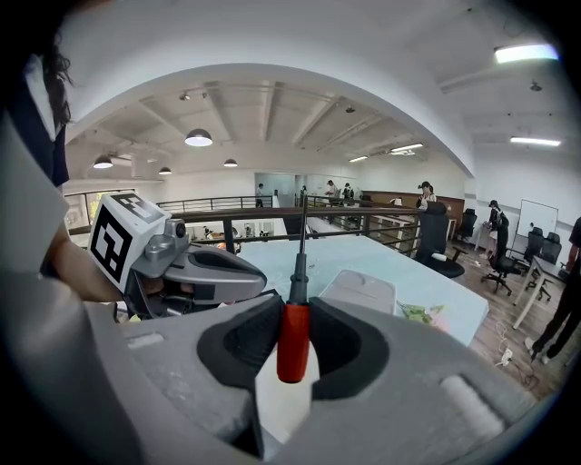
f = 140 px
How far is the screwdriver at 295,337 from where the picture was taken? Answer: Its depth is about 0.09 m.
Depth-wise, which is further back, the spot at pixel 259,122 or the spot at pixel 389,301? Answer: My answer is the spot at pixel 259,122.
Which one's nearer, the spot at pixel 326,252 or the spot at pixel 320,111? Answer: That would be the spot at pixel 326,252.
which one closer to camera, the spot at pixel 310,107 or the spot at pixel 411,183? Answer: That's the spot at pixel 310,107.
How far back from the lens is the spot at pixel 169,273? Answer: Estimated at 0.10 m.
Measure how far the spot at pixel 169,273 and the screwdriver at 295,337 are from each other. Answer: roughly 0.12 m
